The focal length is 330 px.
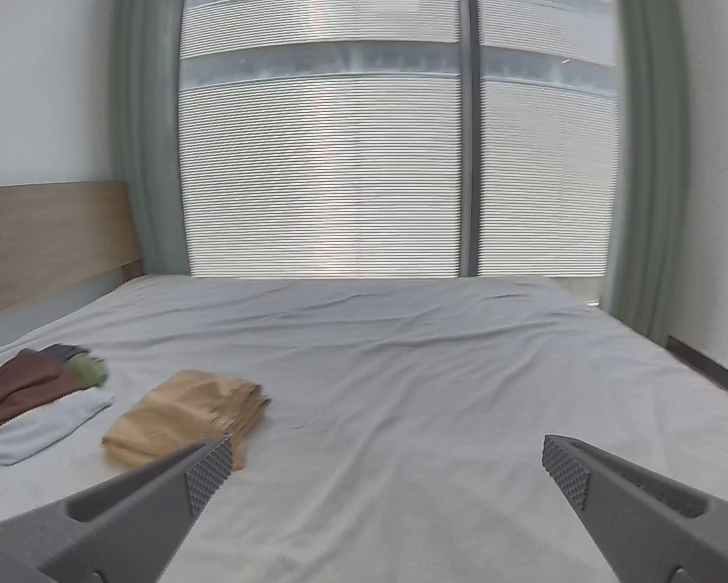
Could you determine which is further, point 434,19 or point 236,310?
point 434,19

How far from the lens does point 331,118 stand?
1.426 meters

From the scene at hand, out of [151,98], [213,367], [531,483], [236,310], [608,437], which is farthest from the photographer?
[151,98]

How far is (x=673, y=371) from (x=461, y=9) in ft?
5.395

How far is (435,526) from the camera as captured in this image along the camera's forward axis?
357mm

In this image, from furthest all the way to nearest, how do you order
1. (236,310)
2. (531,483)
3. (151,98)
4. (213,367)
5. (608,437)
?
1. (151,98)
2. (236,310)
3. (213,367)
4. (608,437)
5. (531,483)

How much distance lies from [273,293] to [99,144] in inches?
44.25

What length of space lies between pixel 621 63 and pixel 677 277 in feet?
3.531

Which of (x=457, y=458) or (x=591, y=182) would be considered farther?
(x=591, y=182)

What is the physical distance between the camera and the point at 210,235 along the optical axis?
158.4cm

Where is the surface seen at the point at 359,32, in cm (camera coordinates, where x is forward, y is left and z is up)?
(130.7, 3.5, 119.5)

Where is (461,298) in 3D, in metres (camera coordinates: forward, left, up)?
(1.160, -0.344, -0.027)

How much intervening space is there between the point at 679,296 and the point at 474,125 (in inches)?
52.60

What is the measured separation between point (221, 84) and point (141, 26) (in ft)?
1.628

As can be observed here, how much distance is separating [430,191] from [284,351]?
1.049 meters

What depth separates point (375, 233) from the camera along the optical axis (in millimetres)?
1564

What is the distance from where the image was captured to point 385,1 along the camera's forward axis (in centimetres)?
125.7

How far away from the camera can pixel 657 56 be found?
1.011m

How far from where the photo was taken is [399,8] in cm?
126.4

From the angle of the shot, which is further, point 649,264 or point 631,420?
point 649,264

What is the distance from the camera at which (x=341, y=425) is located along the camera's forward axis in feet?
1.824

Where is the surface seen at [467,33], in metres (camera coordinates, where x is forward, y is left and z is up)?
(1.208, -0.448, 1.146)

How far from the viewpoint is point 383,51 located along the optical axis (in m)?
1.331
